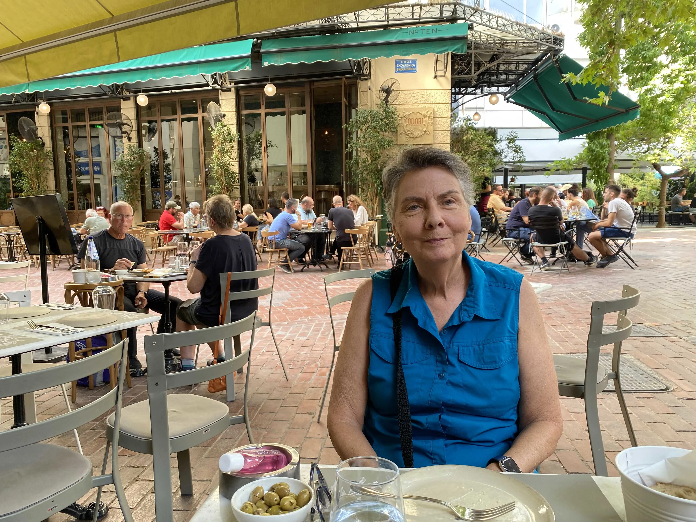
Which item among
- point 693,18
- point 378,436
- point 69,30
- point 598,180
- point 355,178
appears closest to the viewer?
point 378,436

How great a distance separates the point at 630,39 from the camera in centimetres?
459

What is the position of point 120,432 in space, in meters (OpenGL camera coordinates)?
(-1.02, -0.77, -2.25)

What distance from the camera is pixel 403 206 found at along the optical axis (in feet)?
5.53

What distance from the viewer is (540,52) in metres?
14.0

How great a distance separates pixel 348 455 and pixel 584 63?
2769 cm

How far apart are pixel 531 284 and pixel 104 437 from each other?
2.94 m

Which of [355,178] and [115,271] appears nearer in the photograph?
[115,271]

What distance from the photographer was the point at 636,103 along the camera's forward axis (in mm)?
11305

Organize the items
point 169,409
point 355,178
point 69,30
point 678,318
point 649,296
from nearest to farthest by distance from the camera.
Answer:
point 169,409
point 69,30
point 678,318
point 649,296
point 355,178

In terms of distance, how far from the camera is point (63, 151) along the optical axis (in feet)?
56.5

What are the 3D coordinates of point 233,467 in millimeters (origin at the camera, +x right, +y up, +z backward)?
(-221, -398, -962)

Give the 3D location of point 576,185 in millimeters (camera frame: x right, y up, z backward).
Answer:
(5285, 1743, -11547)

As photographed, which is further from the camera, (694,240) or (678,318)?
(694,240)

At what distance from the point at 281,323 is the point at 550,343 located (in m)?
3.07

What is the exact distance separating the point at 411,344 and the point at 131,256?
14.0 ft

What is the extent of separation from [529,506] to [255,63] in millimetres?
14600

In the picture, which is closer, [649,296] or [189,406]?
[189,406]

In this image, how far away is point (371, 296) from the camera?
166 centimetres

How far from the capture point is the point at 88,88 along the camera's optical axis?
52.6 ft

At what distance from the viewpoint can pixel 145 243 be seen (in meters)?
11.4

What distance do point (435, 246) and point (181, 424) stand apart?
4.88ft

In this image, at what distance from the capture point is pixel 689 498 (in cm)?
76
